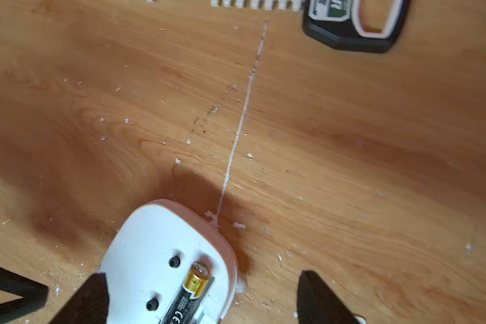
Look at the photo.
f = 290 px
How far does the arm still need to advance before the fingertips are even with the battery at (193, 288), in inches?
2.5 inches.
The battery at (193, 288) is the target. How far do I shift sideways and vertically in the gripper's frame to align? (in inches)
0.3 inches left, then 3.5 inches down.
